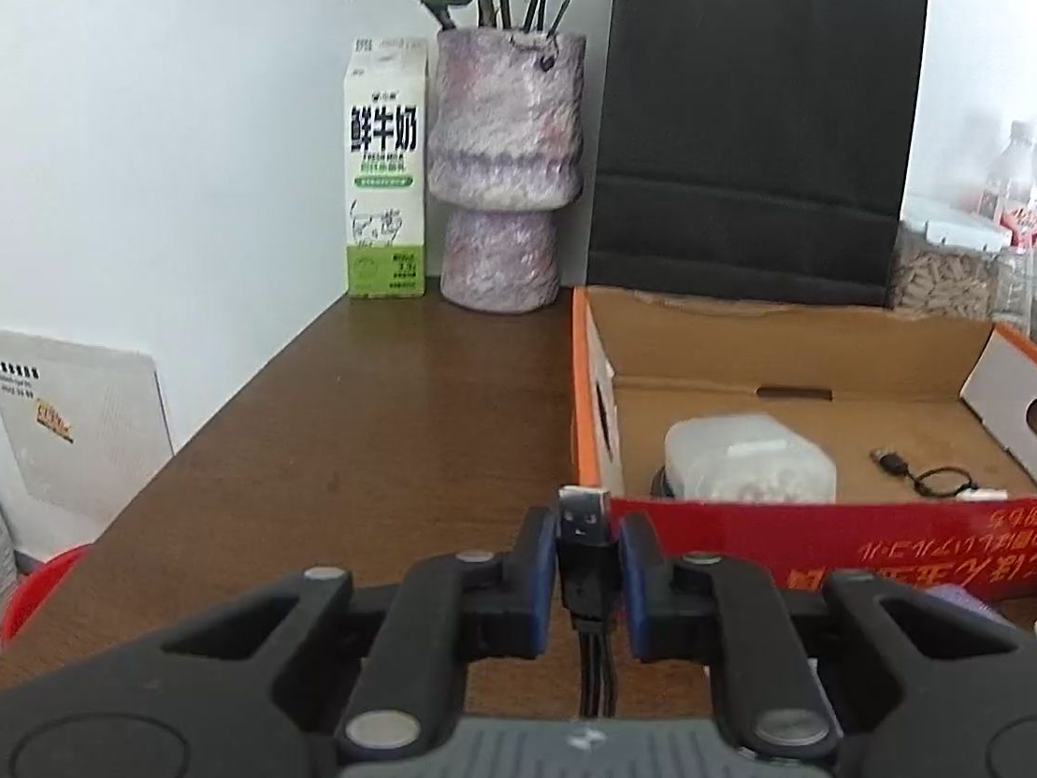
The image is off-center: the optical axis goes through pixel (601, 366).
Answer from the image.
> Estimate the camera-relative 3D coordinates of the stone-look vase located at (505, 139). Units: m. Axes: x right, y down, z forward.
(-0.067, -0.171, 0.537)
